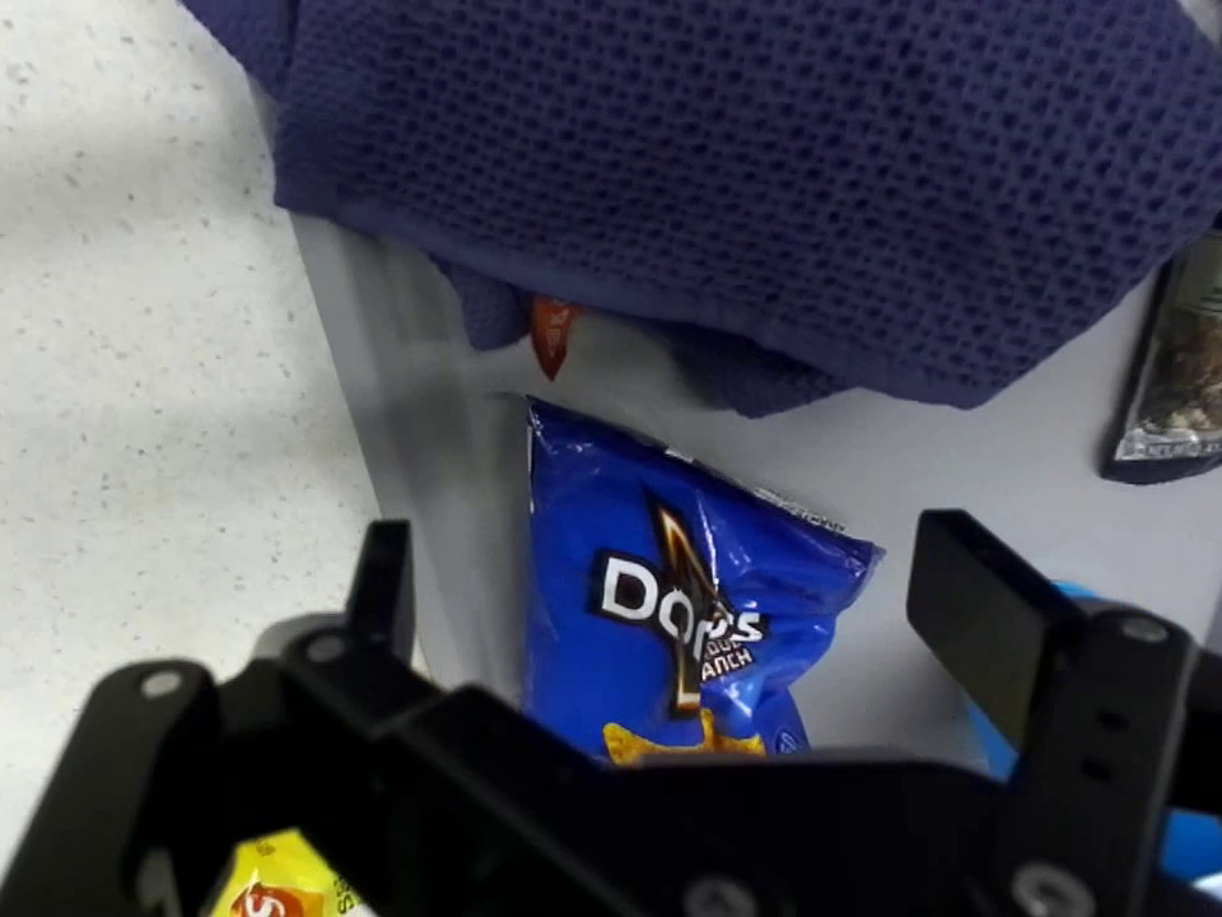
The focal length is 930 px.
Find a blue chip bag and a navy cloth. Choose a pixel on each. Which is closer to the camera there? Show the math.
Blue chip bag: pixel (698, 577), depth ≈ 28.4 cm
Navy cloth: pixel (867, 186), depth ≈ 19.5 cm
Comparison: 19.5 < 28.4
Closer to the camera: navy cloth
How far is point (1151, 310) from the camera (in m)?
0.28
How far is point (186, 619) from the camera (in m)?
0.35
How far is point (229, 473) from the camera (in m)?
0.31
